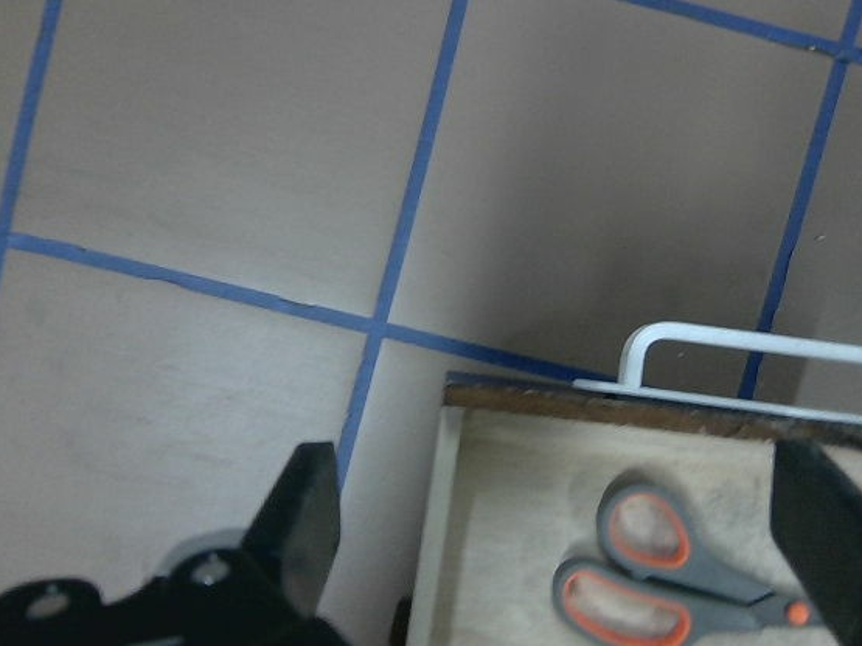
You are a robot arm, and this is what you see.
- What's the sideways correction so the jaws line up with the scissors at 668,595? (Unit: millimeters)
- Roughly 64mm to the right.
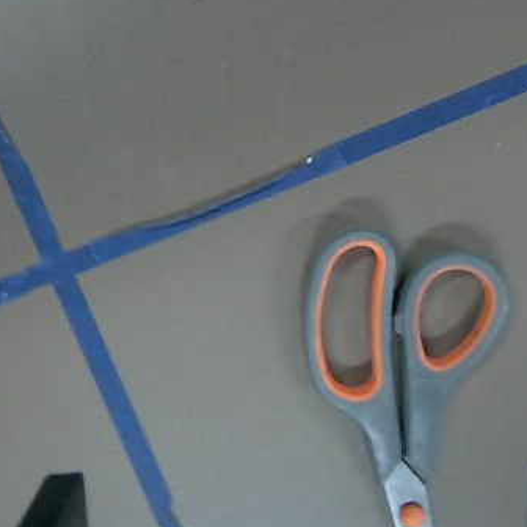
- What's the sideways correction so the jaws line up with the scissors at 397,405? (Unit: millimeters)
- Roughly 46mm to the right.
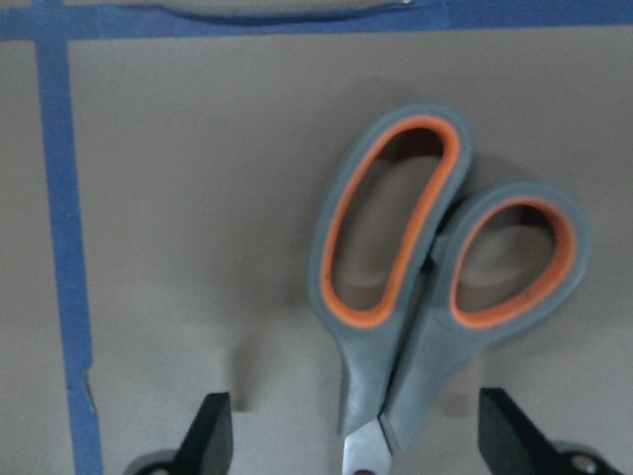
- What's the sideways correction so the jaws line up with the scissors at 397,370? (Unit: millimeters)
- Roughly 13mm to the right.
